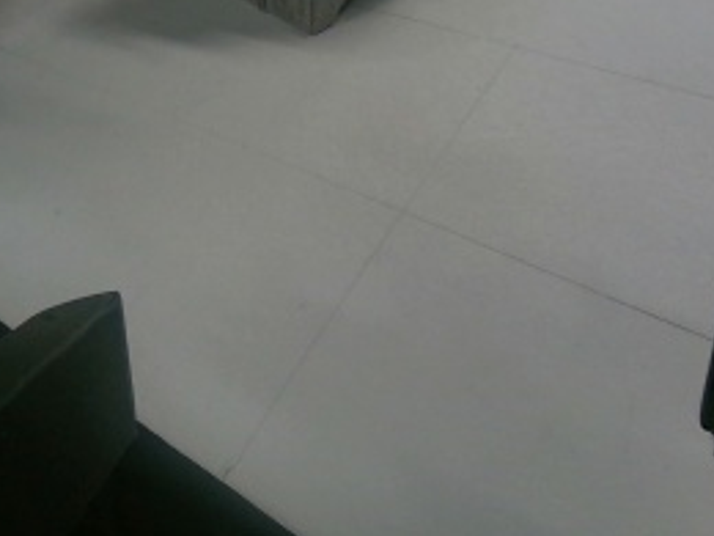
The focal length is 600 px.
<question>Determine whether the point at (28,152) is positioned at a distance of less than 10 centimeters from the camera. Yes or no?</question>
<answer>No.</answer>
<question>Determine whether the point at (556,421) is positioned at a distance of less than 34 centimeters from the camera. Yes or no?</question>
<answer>Yes.</answer>
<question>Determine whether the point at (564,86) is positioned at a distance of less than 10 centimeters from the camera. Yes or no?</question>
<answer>No.</answer>
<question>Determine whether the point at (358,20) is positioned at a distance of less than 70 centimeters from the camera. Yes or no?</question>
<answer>Yes.</answer>
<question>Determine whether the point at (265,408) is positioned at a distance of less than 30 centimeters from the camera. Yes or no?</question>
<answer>Yes.</answer>
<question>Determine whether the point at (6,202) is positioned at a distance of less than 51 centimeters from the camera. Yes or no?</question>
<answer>Yes.</answer>
